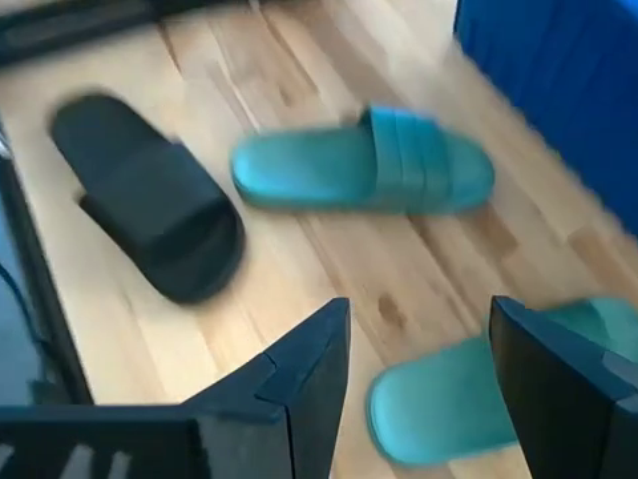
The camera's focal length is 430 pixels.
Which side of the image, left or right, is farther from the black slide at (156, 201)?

right

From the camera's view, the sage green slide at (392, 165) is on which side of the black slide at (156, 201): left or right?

right

